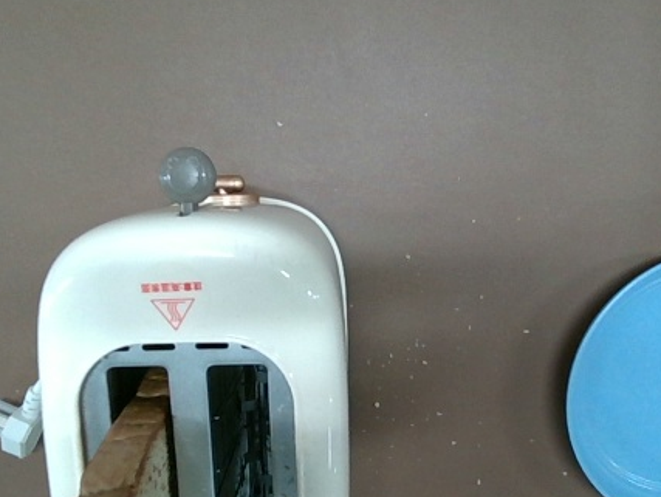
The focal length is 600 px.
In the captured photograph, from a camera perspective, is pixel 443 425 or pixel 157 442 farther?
pixel 443 425

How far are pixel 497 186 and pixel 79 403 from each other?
0.28 meters

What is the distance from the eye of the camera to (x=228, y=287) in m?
0.24

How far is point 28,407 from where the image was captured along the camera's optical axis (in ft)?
1.27

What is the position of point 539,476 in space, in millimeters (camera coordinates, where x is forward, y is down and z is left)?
(419, 165, -151)

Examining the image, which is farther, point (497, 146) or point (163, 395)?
point (497, 146)

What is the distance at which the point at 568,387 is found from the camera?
385 mm

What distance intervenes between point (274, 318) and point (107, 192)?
0.679 ft

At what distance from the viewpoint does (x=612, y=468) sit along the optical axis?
40.8cm

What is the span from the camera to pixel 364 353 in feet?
1.34

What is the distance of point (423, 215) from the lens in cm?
39.9

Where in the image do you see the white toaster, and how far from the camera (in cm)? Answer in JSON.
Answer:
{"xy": [203, 417], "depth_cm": 24.9}

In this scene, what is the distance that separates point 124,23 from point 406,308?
0.835 ft

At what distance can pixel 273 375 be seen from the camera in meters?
0.25

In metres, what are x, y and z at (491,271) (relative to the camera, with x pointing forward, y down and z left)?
(0.403, 0.016, -0.108)

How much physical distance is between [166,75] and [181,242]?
0.19m

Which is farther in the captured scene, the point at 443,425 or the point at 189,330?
the point at 443,425

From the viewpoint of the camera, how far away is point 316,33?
0.39 metres
